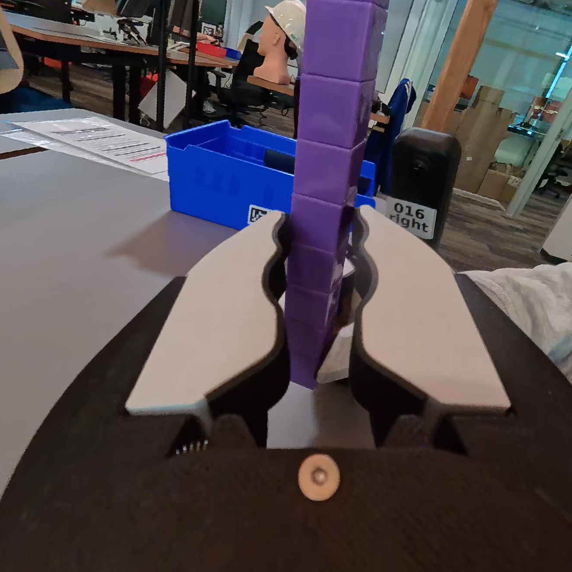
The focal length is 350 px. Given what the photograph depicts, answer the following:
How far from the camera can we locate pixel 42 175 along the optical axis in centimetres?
51.1

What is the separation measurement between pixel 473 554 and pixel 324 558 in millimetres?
18

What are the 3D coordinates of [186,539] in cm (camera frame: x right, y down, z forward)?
(-1.2, 3.1, 5.1)

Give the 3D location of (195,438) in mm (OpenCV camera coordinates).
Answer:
(-15, 26, 70)

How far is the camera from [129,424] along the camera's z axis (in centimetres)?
6.8

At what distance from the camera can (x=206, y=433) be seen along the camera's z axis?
0.235ft

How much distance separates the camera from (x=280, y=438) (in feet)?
0.85

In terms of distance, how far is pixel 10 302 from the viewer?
0.32 m

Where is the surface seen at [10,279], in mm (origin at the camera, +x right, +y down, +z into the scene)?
(-236, -11, 337)

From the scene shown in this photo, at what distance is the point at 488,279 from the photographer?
329 mm

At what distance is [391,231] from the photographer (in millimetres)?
106

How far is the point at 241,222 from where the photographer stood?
0.49m

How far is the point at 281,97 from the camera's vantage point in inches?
70.16

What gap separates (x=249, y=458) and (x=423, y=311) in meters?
0.05
